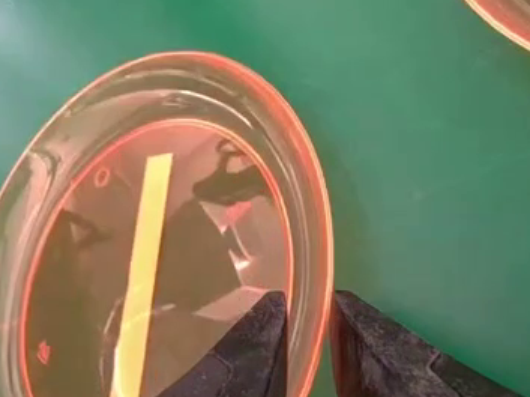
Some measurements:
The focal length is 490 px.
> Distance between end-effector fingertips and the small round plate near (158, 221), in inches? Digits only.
3.0
